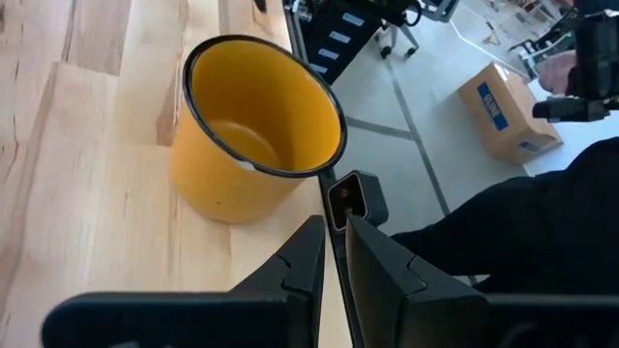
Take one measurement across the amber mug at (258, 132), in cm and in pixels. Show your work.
Physical size ≈ 10.2 cm
Opposite edges: (178, 120), (344, 145)
Size in pixels = sqrt((344 - 178)^2 + (145 - 120)^2) = 168 px
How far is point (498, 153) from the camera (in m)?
2.735
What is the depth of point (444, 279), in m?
0.064
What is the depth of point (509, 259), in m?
0.556
